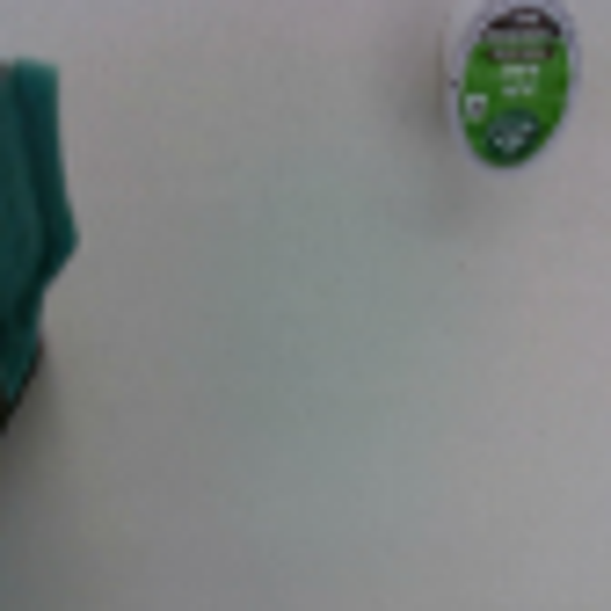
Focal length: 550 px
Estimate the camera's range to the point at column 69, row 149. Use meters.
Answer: It's 0.271 m away.
